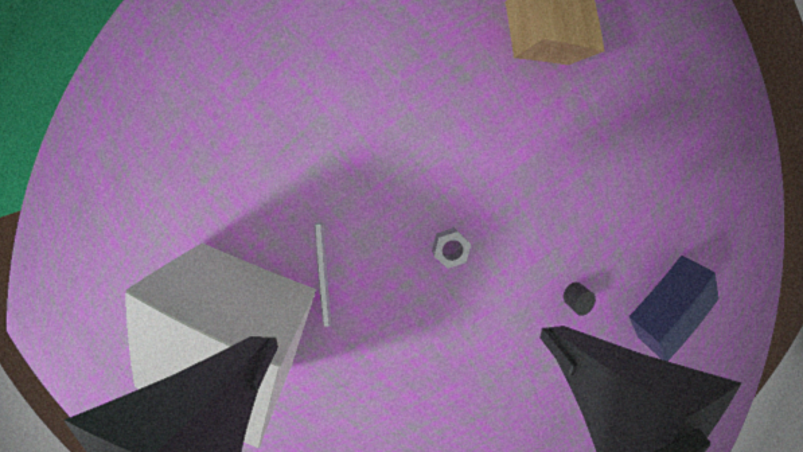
- forward reach from the jaw tips to the block at (675,307): 56 mm
- end effector line-up move for the surface at (440,248): 23 mm right; 6 mm up
- the nut left/right of gripper: right
- horizontal and vertical fingertip correction for the cube at (553,20): 73 mm right; 131 mm up
